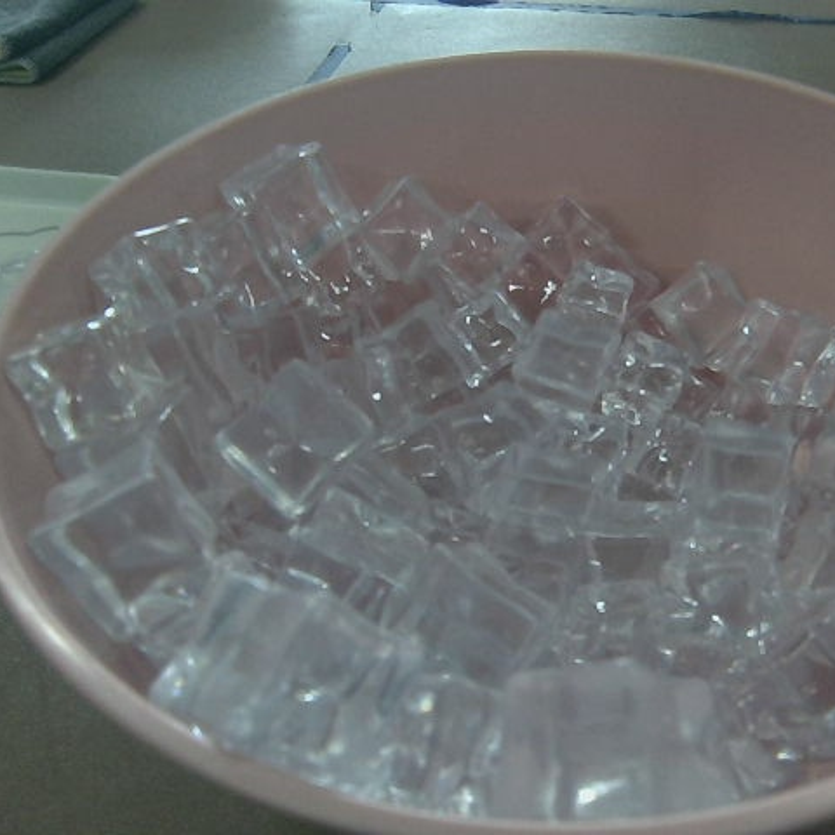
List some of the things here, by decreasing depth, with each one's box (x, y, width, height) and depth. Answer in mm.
1. clear plastic ice cube: [649, 263, 96, 106], 224 mm
2. clear plastic ice cube: [357, 176, 92, 104], 223 mm
3. clear plastic ice cube: [600, 331, 87, 95], 211 mm
4. clear plastic ice cube: [221, 143, 139, 134], 209 mm
5. clear plastic ice cube: [511, 308, 110, 103], 208 mm
6. clear plastic ice cube: [357, 301, 109, 123], 207 mm
7. clear plastic ice cube: [689, 418, 108, 125], 178 mm
8. clear plastic ice cube: [89, 217, 127, 105], 173 mm
9. clear plastic ice cube: [216, 360, 158, 158], 166 mm
10. clear plastic ice cube: [5, 310, 162, 139], 150 mm
11. clear plastic ice cube: [30, 440, 186, 218], 131 mm
12. clear plastic ice cube: [487, 659, 254, 162], 107 mm

